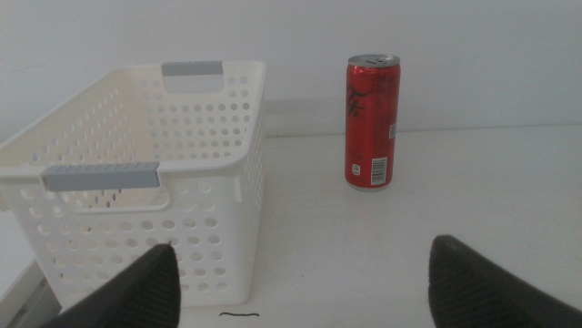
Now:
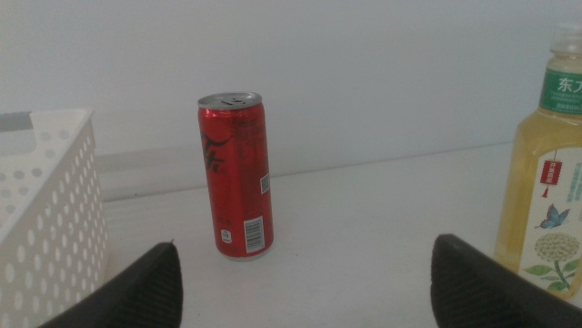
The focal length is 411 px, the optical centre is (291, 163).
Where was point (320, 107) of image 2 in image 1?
[443, 71]
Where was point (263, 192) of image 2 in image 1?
[390, 137]
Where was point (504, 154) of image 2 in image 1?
out of view
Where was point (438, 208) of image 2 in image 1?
[546, 171]
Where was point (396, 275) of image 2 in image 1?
[498, 217]
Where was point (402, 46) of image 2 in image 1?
[531, 19]
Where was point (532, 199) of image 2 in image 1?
out of view
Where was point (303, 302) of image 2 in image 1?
[414, 225]
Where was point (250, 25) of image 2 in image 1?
out of view
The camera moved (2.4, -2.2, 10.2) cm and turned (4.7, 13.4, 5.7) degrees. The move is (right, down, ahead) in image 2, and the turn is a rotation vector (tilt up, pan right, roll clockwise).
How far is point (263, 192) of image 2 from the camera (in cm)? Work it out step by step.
In image 1: (390, 137)
Lens distortion: small
Corrected for the turn = (390, 137) rotated by (-4.7, -13.4, -5.7) degrees = (291, 166)
Parallax in x = 291 - 263 = 28 px
Pixels from centre = 291 - 291 = 0 px
Depth = (focal length × move right - pixels from centre × move ahead) / parallax = (411 × 2.4 - 0 × 10.2) / 28 = (986.4 - 0) / 28 = 986.4 / 28 = 35.2 cm
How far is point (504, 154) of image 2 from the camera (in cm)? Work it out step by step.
In image 1: out of view, so can't triangulate
Depth ≈ 60.5 cm
